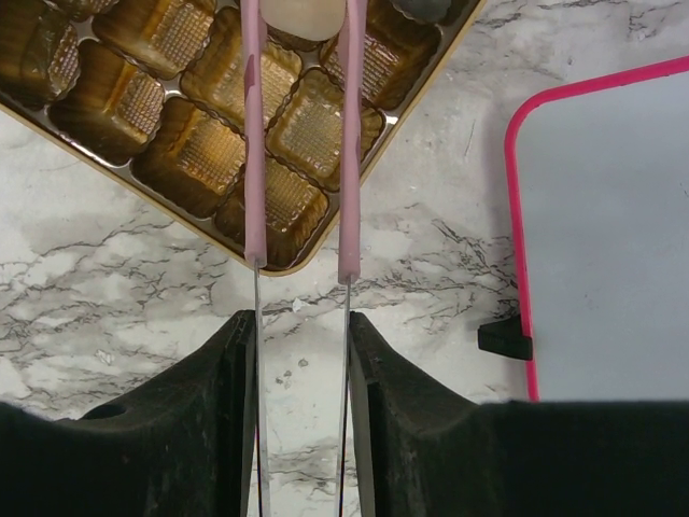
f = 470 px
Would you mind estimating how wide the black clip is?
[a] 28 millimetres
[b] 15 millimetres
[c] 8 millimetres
[a] 28 millimetres

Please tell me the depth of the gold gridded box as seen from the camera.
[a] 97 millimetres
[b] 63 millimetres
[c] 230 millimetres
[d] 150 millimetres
[c] 230 millimetres

